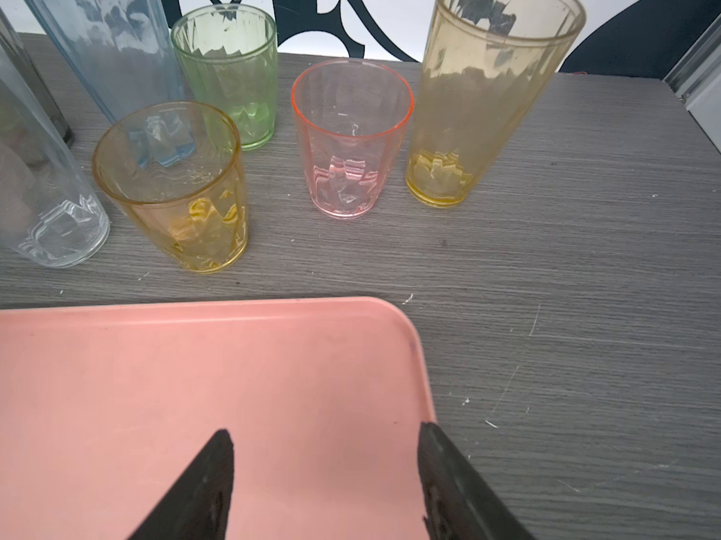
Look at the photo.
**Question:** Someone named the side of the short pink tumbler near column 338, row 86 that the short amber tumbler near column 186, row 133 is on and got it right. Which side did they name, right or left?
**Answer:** left

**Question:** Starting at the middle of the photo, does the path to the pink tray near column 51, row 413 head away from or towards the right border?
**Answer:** away from

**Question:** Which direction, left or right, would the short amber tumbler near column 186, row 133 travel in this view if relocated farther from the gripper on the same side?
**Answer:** left

